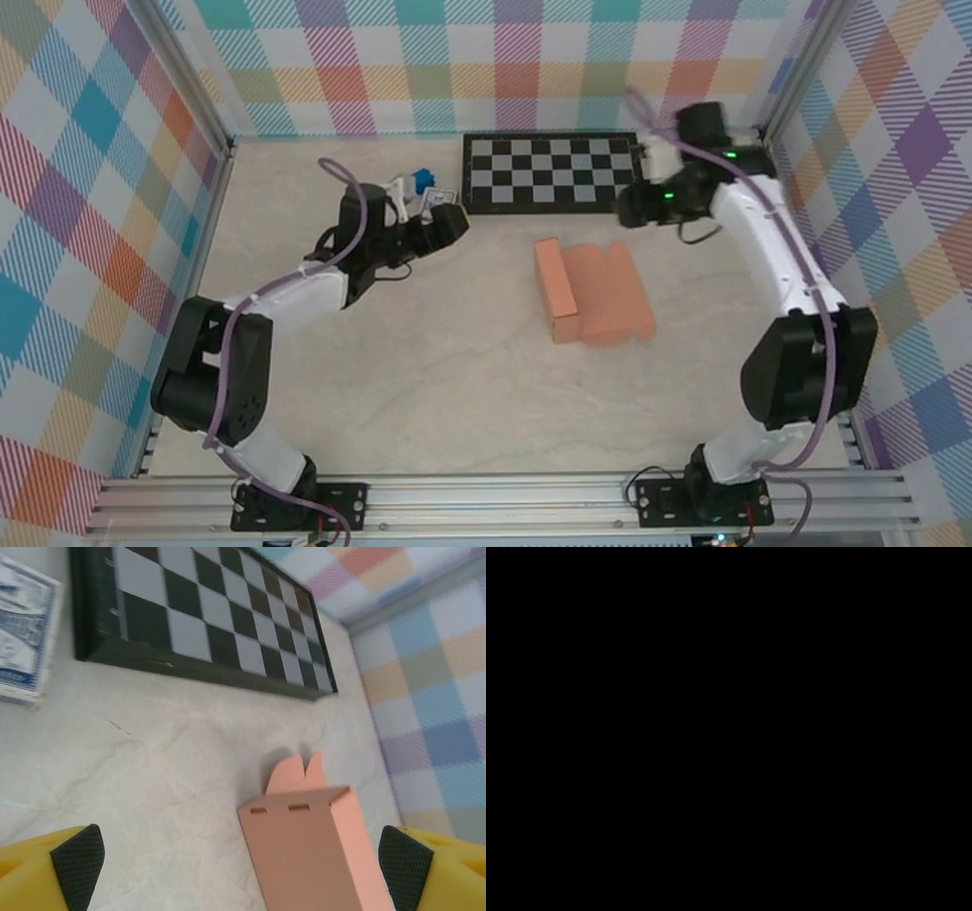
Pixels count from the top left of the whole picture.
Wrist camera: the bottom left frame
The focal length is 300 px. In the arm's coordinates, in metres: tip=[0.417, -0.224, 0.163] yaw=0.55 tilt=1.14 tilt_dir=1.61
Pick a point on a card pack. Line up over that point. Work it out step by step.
Card pack: pixel (23, 631)
Going straight down, the gripper lands at: (70, 860)
Offset right in the picture ~ -0.064 m
Offset up in the picture ~ 0.123 m
Picture right, in the arm's axes = (cos(yaw), sin(yaw)) = (cos(0.55), sin(0.55)) = (0.853, 0.523)
Picture up, in the arm's axes = (-sin(yaw), cos(yaw)) = (-0.523, 0.853)
Move = offset right * picture right + offset up * picture up = -0.064 * (0.853, 0.523) + 0.123 * (-0.523, 0.853) = (-0.119, 0.071) m
Goal = tip + move = (0.417, -0.224) + (-0.119, 0.071) = (0.298, -0.153) m
Distance to move = sqrt((-0.119)**2 + 0.071**2) = 0.139 m
Lined up before moving (within 0.02 m)? 0.139 >= 0.02, so no
